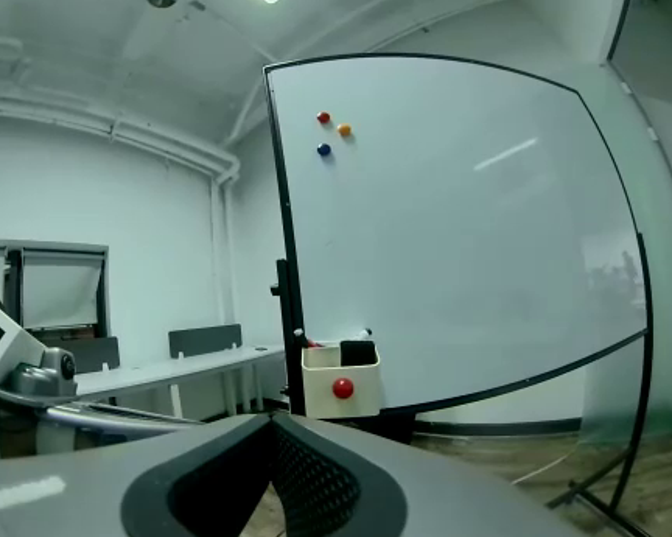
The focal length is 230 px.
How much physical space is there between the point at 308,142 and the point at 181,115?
259.7 centimetres

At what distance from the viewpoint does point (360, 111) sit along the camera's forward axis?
526 millimetres

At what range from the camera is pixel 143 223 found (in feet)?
5.437

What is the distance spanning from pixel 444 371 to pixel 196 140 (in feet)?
8.570

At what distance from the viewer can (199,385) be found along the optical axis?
1.777 metres

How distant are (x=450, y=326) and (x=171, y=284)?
2.207m

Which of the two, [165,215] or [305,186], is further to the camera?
[165,215]

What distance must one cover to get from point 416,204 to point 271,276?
1.999 m

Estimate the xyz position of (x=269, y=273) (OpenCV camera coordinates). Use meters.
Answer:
(-0.665, 0.039, 2.317)

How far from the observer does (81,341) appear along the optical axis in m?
0.967

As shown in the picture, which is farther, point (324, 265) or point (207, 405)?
point (207, 405)

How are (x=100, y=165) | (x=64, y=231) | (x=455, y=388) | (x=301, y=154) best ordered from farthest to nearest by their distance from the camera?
(x=100, y=165), (x=64, y=231), (x=301, y=154), (x=455, y=388)

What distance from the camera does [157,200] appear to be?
1809 millimetres

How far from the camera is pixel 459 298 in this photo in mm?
458

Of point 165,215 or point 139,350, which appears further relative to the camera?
point 165,215

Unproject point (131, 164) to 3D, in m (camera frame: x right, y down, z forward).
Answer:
(-1.812, -1.067, 1.590)

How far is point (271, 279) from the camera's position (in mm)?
2301

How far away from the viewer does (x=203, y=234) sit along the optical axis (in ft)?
7.259

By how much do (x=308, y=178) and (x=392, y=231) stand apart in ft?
0.662

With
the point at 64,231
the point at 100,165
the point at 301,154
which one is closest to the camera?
the point at 301,154

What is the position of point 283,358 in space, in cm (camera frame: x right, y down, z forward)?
(-50.1, 91.0, 220.5)

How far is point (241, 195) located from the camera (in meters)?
2.552

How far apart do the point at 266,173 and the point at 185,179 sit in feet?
2.883
